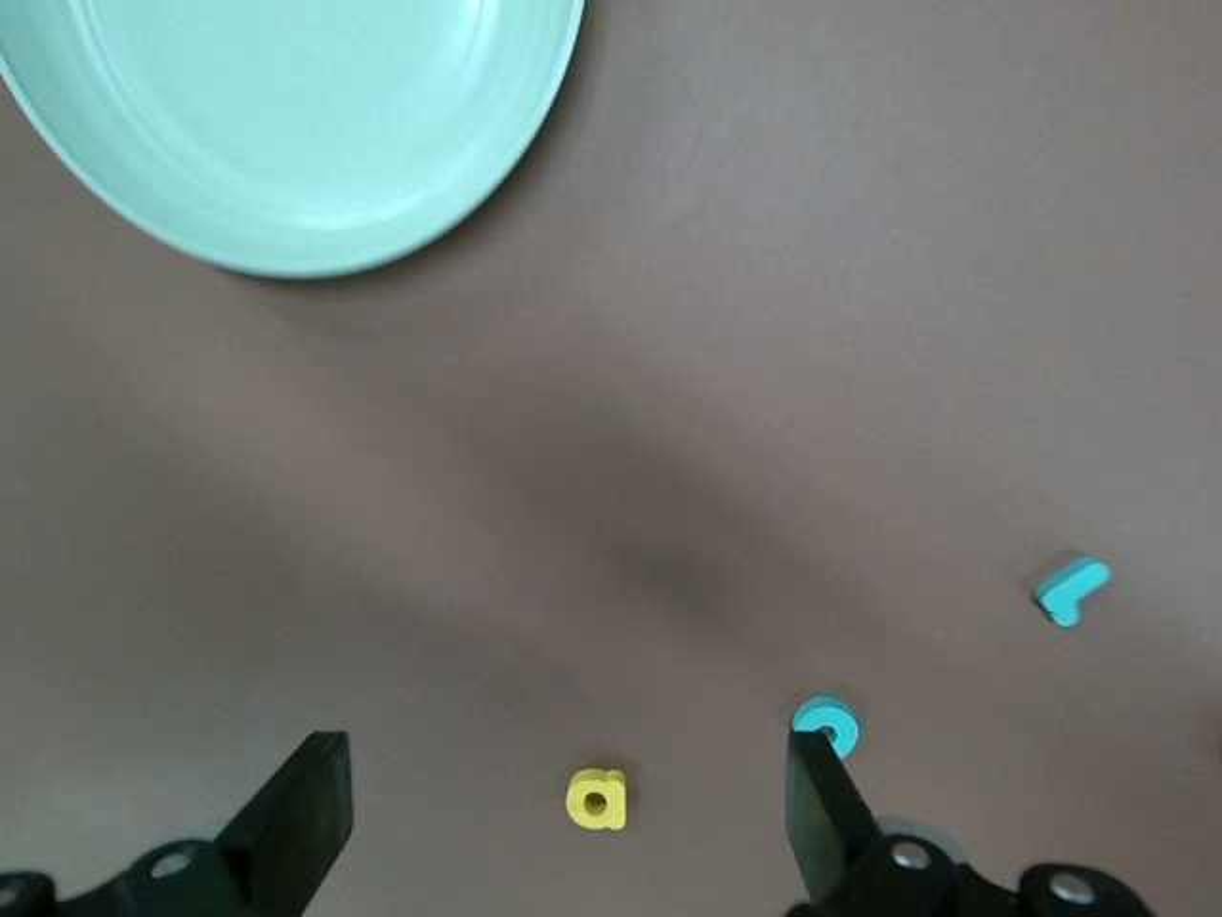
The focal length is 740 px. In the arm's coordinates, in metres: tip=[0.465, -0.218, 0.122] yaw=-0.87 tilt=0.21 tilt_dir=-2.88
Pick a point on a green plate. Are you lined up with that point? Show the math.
Green plate: at (281, 138)
Spot straight below the gripper: (619, 536)
Gap right in the picture ≈ -0.112 m
Gap up in the picture ≈ 0.145 m
Picture right, in the arm's axes = (cos(yaw), sin(yaw)) = (cos(-0.87), sin(-0.87)) = (0.645, -0.764)
Picture up, in the arm's axes = (-sin(yaw), cos(yaw)) = (0.764, 0.645)
Move = gap right × picture right + gap up × picture up = -0.112 × (0.645, -0.764) + 0.145 × (0.764, 0.645) = (0.039, 0.179) m
Goal = tip + move = (0.465, -0.218) + (0.039, 0.179) = (0.504, -0.039) m
Distance to move = √(0.039² + 0.179²) = 0.183 m
Lined up (within 0.02 m)? 0.183 ≥ 0.02, so no
